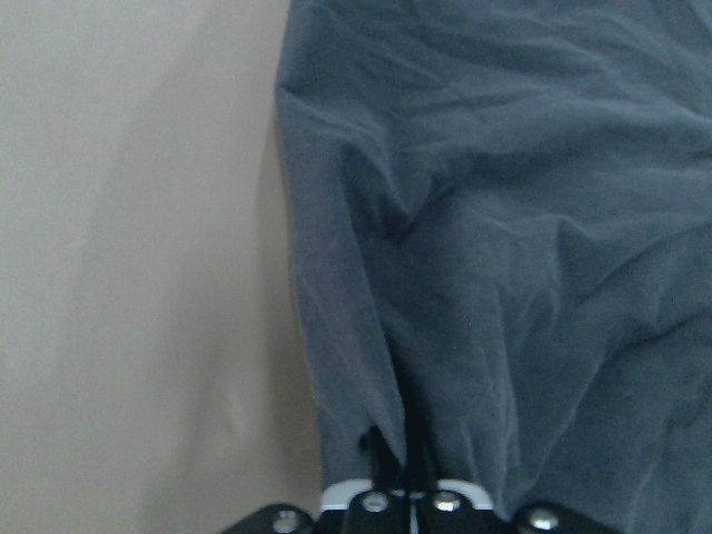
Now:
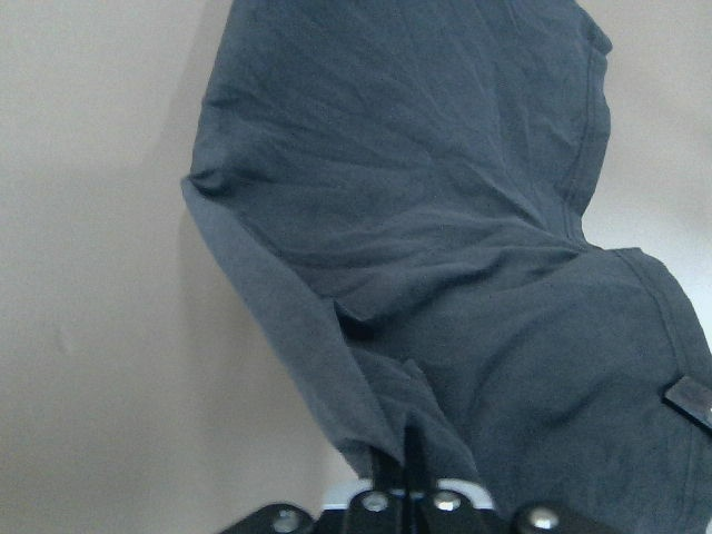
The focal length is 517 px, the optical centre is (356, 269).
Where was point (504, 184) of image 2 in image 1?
out of view
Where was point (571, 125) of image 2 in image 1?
out of view
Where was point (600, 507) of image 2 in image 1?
out of view
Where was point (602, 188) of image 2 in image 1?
out of view
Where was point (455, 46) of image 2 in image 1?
out of view
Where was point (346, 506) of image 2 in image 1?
on the gripper
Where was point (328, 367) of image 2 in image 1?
moved
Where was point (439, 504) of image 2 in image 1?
on the gripper
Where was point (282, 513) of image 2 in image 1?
on the gripper
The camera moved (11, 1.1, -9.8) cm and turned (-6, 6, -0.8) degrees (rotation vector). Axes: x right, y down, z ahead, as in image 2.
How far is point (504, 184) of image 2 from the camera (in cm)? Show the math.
In image 1: out of view, so can't triangulate
Estimated depth ≈ 35.7 cm
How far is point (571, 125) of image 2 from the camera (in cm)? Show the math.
In image 1: out of view, so can't triangulate
Estimated depth ≈ 43.1 cm
